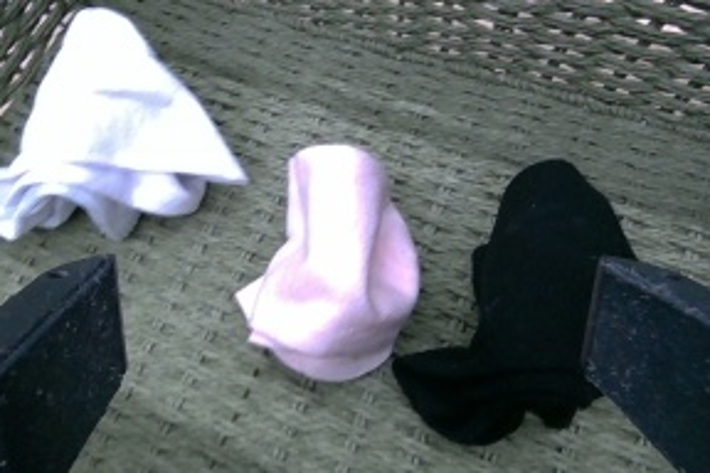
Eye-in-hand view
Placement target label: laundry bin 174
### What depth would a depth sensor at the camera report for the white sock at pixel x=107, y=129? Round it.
Around 0.22 m

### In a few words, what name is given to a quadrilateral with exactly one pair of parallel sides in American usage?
It is a trapezoid.

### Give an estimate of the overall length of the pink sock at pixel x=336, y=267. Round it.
Around 0.09 m

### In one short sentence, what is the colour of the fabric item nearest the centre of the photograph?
The fabric item nearest the centre is pink.

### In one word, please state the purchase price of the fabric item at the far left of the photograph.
Indeterminable

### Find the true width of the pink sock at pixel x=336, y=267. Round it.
Around 0.06 m

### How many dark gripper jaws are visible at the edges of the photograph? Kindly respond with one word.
Two

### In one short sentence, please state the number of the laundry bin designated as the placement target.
The designated laundry bin is number 174.

